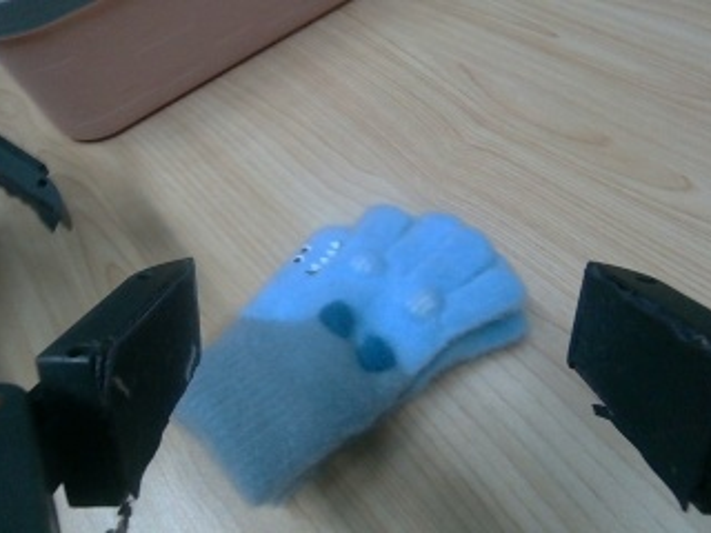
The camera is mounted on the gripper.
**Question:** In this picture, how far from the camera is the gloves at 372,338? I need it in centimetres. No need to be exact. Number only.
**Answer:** 17

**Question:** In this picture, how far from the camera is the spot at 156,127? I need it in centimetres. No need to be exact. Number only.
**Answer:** 29

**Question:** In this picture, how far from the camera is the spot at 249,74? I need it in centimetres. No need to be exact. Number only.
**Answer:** 31

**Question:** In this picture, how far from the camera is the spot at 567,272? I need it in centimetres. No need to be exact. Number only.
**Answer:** 20

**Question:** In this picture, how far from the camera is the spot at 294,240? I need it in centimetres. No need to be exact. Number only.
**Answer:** 23

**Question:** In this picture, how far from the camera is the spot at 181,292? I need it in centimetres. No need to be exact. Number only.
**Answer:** 9

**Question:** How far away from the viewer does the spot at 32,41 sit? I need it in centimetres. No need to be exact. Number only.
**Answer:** 23

